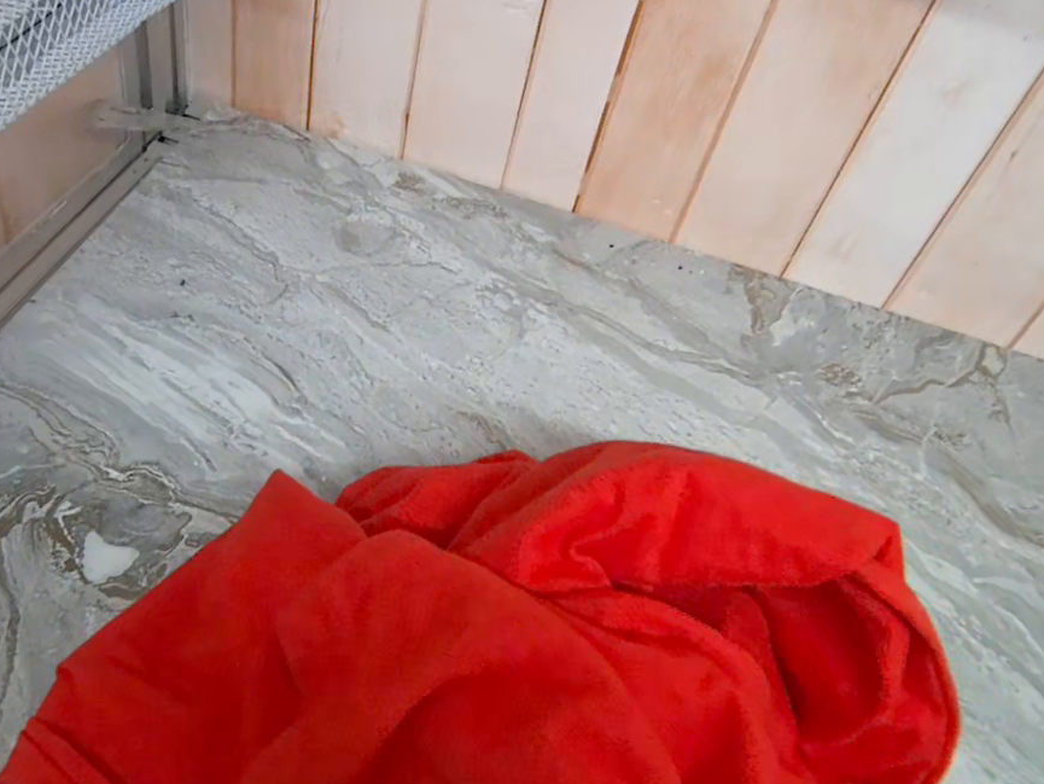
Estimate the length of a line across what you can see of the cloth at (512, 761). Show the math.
Physical span ≈ 26.7 cm
Opposite edges: (9, 761), (951, 761)
Apparent span = 951 - 9 = 942 px
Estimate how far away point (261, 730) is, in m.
0.23
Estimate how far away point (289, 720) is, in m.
0.24
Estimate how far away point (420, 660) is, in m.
0.21
